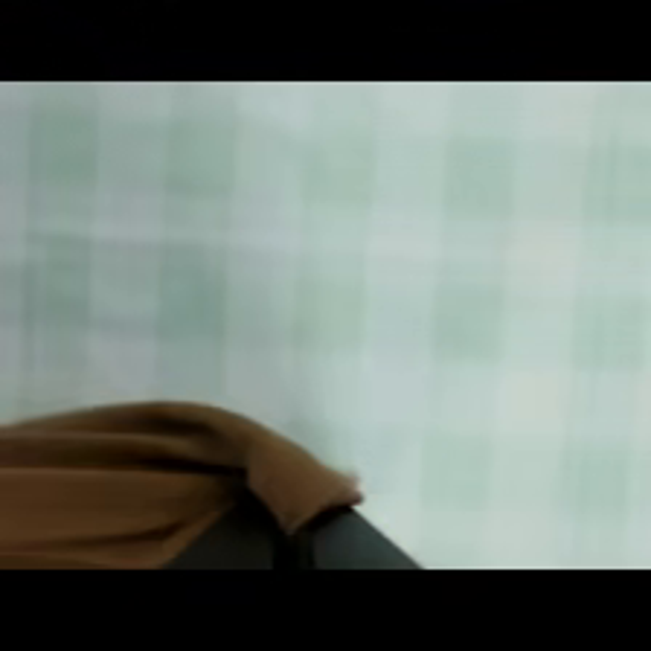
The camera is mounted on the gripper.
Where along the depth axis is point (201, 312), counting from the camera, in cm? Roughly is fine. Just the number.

39

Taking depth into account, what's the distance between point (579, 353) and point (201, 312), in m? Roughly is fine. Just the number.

0.22

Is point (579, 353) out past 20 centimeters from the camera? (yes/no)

yes

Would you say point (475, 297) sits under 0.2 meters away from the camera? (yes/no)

no

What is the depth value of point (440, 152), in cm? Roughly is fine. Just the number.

39

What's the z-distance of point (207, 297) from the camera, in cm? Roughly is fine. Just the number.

39

